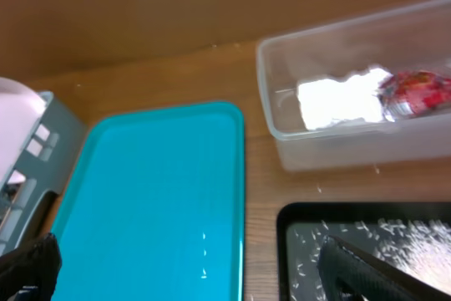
[request] From the jaws, how far left or right is the black tray seen at (302, 216)? Give it in cm.
[reply] 13.9 centimetres right
[request] At what distance from the camera does the black tray seen at (302, 216) appear? Give it in cm.
[reply] 33.0 centimetres
[request] how far forward must the claw go to be level with the teal tray seen at (149, 229)
Give it in cm.
[reply] 23.9 centimetres
[request] How far apart sideways are the gripper tips and the teal tray seen at (149, 229), and in what direction? Give it in cm.
[reply] 5.8 centimetres left
